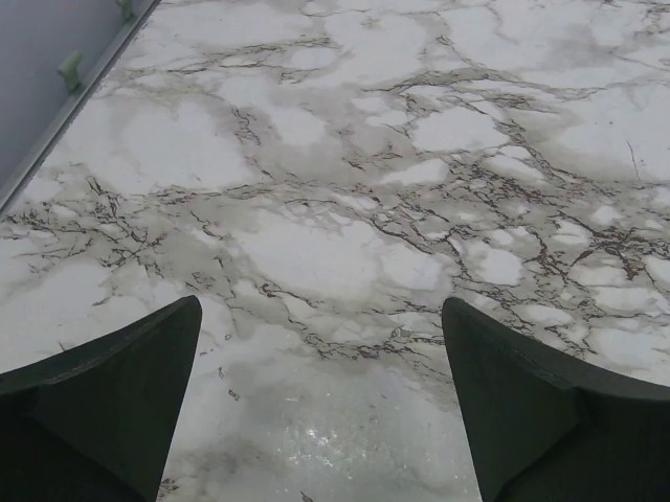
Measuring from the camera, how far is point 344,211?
23.4 centimetres

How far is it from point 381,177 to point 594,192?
4.71 inches

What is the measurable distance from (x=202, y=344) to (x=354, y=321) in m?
0.075

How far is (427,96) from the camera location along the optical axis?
276 mm

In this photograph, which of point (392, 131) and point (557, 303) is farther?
point (392, 131)

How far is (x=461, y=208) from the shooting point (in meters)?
0.229

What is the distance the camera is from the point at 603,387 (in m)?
0.070

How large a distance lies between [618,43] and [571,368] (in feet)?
1.026

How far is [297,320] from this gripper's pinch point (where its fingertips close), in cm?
5.7

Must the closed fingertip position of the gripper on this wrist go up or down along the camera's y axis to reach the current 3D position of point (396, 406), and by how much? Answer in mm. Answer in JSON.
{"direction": "down", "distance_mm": 47}

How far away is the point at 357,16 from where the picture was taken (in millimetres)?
330

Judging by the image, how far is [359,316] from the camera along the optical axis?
201 mm

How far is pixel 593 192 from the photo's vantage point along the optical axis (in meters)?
0.228

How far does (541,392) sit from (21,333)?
9.54 inches

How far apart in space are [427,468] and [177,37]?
357mm

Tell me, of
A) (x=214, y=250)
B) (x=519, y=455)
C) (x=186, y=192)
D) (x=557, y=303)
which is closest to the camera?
(x=519, y=455)

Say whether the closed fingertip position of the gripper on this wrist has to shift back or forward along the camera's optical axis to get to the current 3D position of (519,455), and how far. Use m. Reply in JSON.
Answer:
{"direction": "back", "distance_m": 0.061}

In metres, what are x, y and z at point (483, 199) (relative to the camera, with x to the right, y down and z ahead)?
(0.082, -0.032, 0.231)

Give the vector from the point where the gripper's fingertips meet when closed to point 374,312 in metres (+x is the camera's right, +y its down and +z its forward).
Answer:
(0.024, 0.009, 0.053)

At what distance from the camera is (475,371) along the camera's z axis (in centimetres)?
11.5

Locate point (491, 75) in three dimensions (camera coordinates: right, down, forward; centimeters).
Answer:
(10.6, -12.5, 28.3)

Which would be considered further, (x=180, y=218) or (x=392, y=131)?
(x=392, y=131)

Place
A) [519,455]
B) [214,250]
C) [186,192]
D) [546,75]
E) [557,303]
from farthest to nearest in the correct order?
[546,75], [186,192], [214,250], [557,303], [519,455]

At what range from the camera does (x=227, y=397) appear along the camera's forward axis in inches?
7.33

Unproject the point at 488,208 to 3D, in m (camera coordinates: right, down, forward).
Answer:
(0.083, -0.026, 0.228)

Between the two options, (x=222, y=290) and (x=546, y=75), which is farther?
(x=546, y=75)

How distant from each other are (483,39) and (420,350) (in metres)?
0.246
